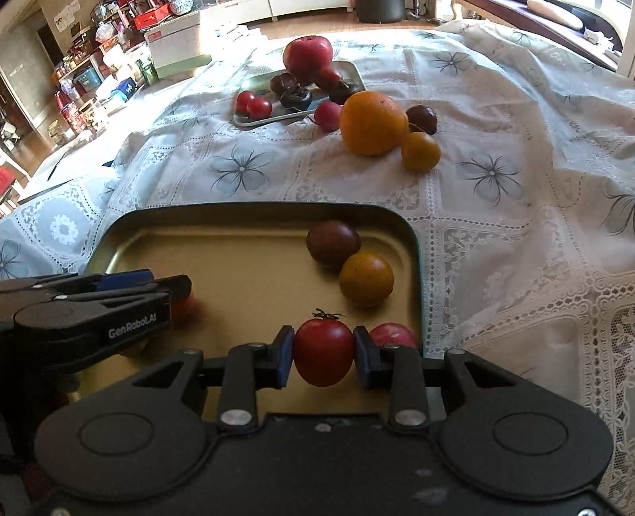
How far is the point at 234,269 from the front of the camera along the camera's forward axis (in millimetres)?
245

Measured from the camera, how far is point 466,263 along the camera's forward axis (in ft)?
0.699

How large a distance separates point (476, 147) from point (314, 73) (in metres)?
0.252

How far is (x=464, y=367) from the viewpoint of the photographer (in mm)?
75

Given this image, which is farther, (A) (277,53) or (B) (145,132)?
(A) (277,53)

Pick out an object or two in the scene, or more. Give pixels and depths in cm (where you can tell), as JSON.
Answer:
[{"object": "small orange fruit", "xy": [365, 278], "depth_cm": 19.4}, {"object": "pink-red fruit", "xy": [392, 335], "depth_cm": 16.4}, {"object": "green stem", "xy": [325, 315]}, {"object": "tray", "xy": [246, 254], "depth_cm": 25.1}, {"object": "dark brown fruit", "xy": [332, 243], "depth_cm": 21.4}]

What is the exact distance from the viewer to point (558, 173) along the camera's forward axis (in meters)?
0.191

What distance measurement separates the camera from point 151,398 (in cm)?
5.6

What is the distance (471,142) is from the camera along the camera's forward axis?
0.890 ft

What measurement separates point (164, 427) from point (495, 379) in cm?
8.4

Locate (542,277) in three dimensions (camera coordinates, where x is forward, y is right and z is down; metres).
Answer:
(0.135, 0.124, 0.009)

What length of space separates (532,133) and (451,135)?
10.2 cm

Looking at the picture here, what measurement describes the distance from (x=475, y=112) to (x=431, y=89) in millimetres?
79

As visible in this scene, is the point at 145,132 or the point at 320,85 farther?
the point at 145,132

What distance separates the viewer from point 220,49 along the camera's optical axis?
769 millimetres

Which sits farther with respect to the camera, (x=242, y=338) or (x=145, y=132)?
(x=145, y=132)

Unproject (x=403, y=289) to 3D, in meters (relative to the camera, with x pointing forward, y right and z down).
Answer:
(0.213, 0.058, 0.020)

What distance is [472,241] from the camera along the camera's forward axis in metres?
0.220
